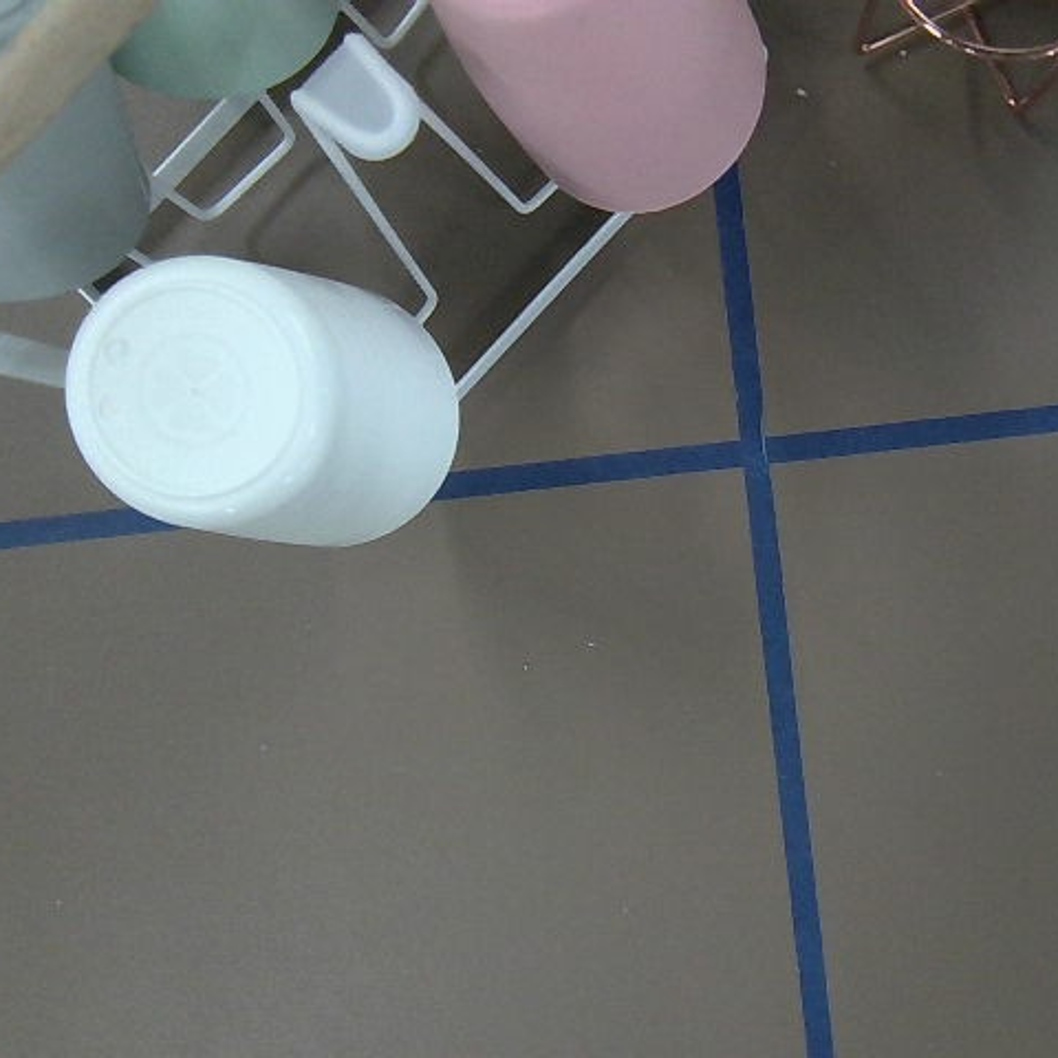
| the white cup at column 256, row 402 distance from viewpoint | 207 mm |
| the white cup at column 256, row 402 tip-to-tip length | 97 mm |
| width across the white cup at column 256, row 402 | 56 mm |
